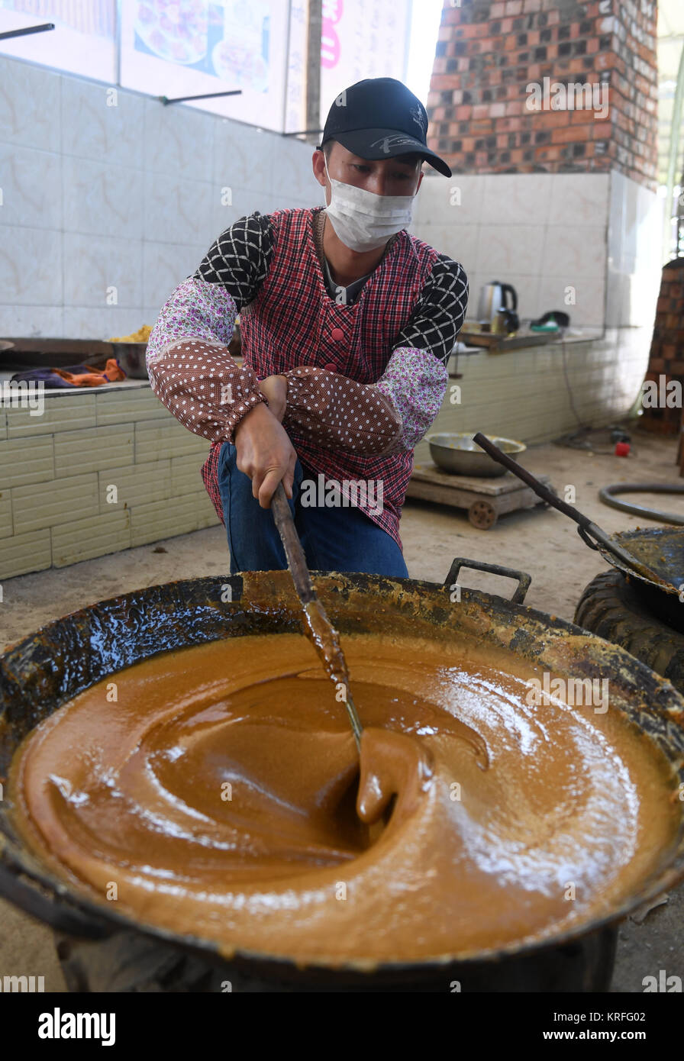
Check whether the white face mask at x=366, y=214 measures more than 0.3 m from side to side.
no
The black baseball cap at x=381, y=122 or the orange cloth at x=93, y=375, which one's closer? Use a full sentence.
Comparing the orange cloth at x=93, y=375 and the black baseball cap at x=381, y=122, the smaller distance from the camera belongs to the black baseball cap.
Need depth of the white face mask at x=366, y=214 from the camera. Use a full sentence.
The z-distance from the camera to the white face mask at x=366, y=214 is 1.92 m.
